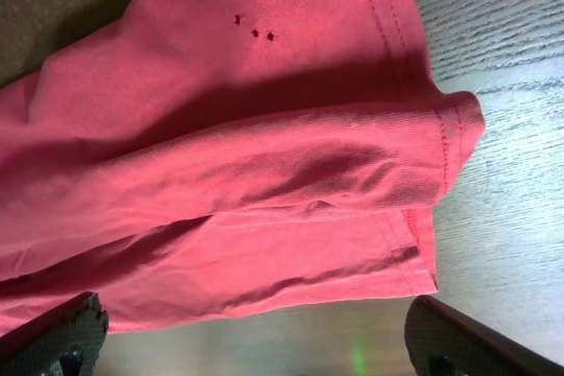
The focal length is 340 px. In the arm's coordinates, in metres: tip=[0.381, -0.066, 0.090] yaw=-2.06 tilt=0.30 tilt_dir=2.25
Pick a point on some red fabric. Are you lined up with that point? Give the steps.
Red fabric: pixel (203, 175)
Going straight down, the gripper lands at: (275, 155)
Error right in the image ≈ -0.034 m
Error up in the image ≈ -0.015 m
Image right, in the arm's axes = (cos(yaw), sin(yaw)) = (cos(-2.06), sin(-2.06)) = (-0.470, -0.883)
Image up, in the arm's axes = (-sin(yaw), cos(yaw)) = (0.883, -0.470)
Move = error right × image right + error up × image up = -0.034 × (-0.470, -0.883) + (-0.015) × (0.883, -0.470) = (0.003, 0.037) m
New position = tip + move = (0.381, -0.066) + (0.003, 0.037) = (0.384, -0.029) m
Distance to move = √(0.003² + 0.037²) = 0.037 m
Lined up (within 0.02 m)? 0.037 ≥ 0.02, so no
